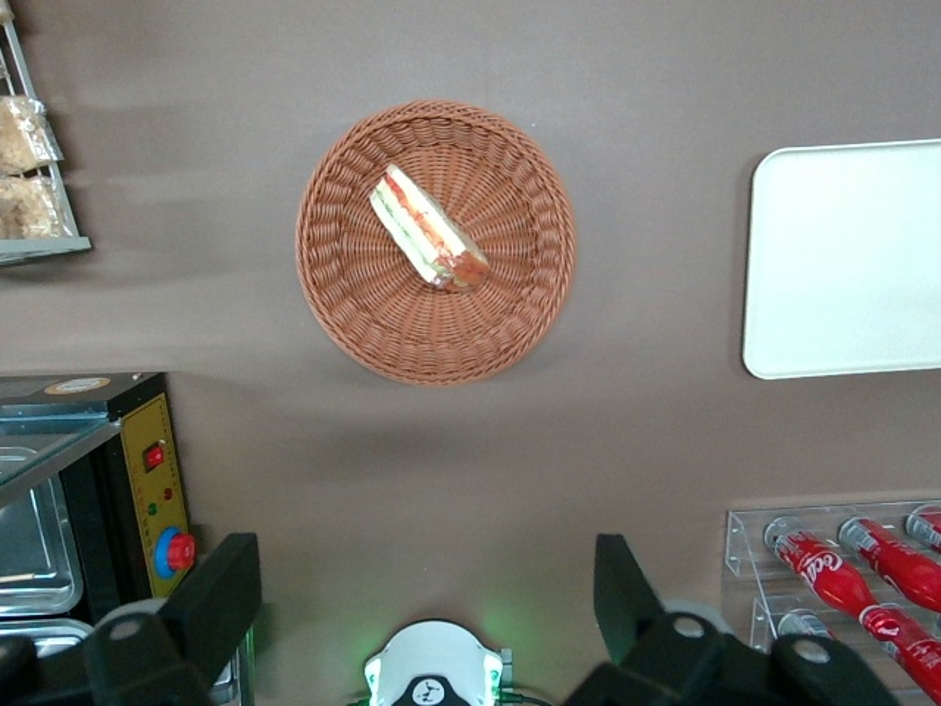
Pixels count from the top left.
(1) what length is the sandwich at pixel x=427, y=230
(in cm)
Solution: 14.6 cm.
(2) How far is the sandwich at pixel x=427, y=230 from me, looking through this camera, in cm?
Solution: 54.0 cm.
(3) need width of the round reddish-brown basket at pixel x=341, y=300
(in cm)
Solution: 29.2 cm.
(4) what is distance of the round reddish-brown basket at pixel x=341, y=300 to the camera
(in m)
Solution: 0.640 m.
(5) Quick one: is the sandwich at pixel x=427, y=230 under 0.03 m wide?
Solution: No.
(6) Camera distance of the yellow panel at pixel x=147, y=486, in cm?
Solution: 61.9 cm.
